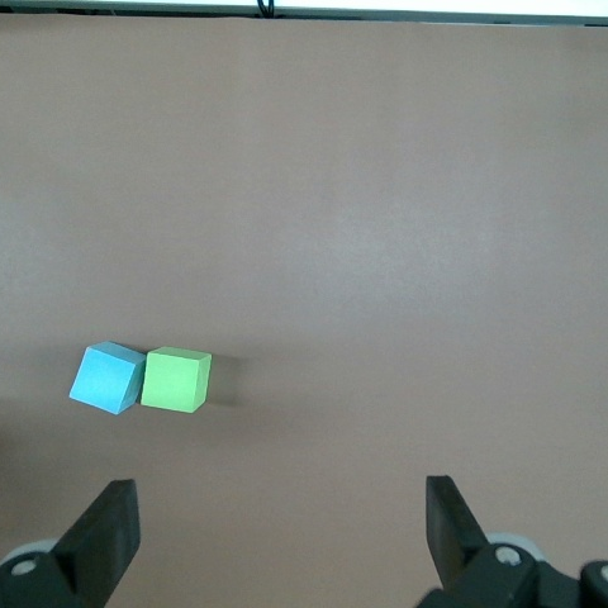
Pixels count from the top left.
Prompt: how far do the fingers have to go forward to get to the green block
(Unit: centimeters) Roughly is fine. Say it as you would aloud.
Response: thirty-eight centimetres

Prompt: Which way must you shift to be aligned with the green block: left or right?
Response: left

